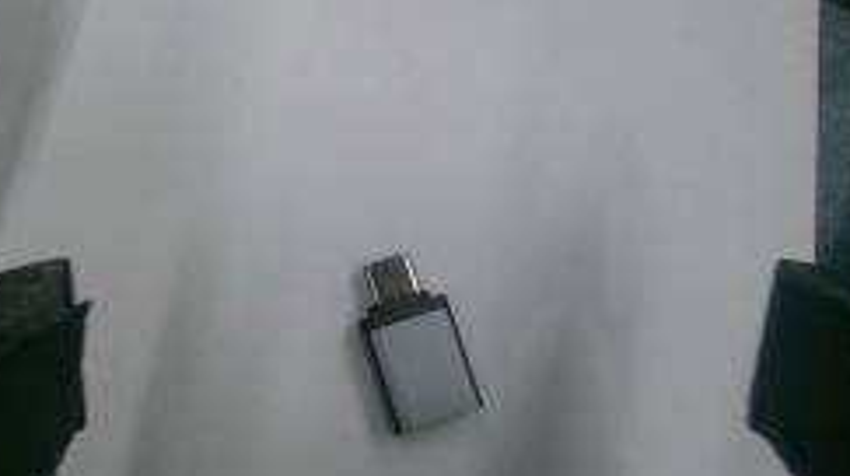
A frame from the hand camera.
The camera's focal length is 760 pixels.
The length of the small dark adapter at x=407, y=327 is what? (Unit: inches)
Roughly 1.0 inches.
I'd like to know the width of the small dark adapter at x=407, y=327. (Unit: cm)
Around 1.4 centimetres across.
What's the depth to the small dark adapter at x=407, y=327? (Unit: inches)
The camera is 4.5 inches from the small dark adapter at x=407, y=327.
